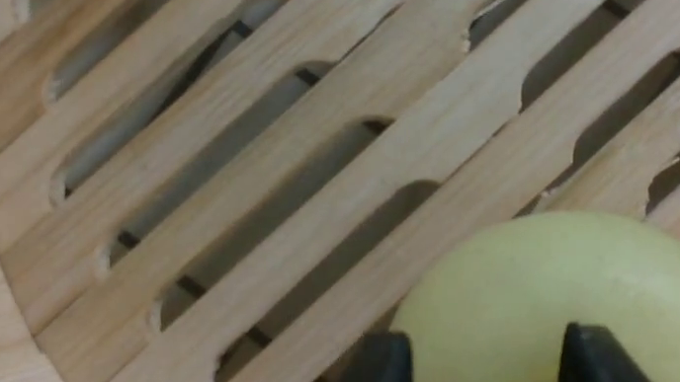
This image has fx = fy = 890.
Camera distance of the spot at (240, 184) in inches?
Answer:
Relative to the camera, the spot at (240, 184) sits at a depth of 6 inches.
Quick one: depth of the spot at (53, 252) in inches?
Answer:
Seen from the camera, the spot at (53, 252) lies at a depth of 6 inches.
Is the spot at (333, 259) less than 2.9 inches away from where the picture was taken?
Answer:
no
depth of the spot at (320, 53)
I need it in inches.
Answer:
The spot at (320, 53) has a depth from the camera of 6 inches.
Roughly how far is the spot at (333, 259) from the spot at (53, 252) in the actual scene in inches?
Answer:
Straight-line distance, the spot at (333, 259) to the spot at (53, 252): 2 inches.
